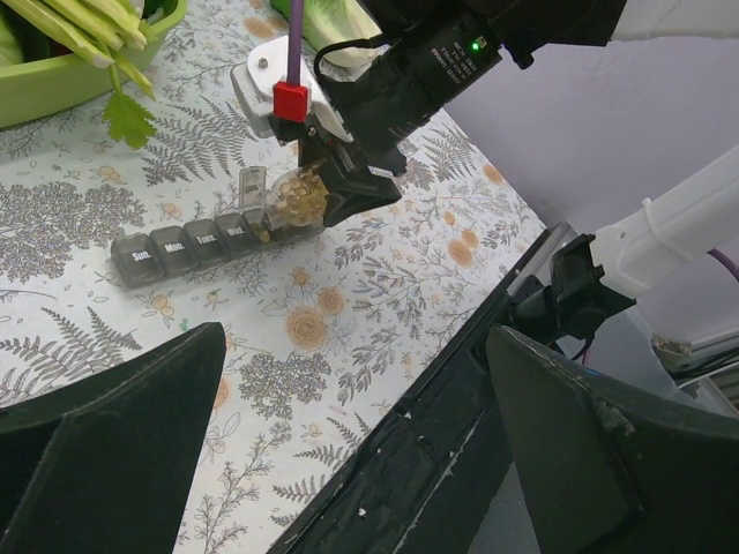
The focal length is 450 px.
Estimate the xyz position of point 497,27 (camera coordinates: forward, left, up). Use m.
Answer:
(0.275, -0.084, 0.156)

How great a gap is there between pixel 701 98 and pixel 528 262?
304 mm

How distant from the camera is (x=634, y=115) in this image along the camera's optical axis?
0.642 m

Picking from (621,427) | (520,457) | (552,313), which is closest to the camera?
(621,427)

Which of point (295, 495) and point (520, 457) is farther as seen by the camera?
point (295, 495)

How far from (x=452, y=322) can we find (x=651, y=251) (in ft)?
0.685

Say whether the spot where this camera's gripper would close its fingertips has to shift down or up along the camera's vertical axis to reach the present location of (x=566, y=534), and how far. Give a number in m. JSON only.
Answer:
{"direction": "down", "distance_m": 0.035}

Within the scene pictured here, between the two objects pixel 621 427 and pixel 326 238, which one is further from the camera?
pixel 326 238

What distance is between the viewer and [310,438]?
1.213ft

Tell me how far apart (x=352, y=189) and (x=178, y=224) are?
0.173 meters

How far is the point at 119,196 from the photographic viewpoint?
0.386 metres

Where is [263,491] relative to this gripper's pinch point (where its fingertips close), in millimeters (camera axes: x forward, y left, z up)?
(182, 70, -137)

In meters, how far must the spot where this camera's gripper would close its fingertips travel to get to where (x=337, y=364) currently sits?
0.274

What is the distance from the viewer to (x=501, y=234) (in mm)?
660

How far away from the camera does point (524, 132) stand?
29.07 inches

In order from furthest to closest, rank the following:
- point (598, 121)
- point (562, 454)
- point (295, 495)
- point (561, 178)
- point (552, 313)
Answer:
point (561, 178), point (598, 121), point (552, 313), point (295, 495), point (562, 454)

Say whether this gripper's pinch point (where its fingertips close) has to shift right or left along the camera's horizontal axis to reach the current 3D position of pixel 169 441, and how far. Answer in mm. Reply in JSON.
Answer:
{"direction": "left", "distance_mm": 45}

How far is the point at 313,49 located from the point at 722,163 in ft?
1.666

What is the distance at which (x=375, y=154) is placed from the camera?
0.336m

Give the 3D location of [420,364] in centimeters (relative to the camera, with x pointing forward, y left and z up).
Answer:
(46.7, -6.2, -8.5)

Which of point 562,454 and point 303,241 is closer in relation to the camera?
point 562,454

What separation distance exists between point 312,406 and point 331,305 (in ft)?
0.342

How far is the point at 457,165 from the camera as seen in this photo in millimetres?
692

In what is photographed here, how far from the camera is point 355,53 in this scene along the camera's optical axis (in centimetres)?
60.8

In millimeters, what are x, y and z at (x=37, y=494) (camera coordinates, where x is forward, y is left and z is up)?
(64, 46, -31)

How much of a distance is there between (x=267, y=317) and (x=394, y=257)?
0.180m

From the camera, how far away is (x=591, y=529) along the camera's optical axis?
84 millimetres
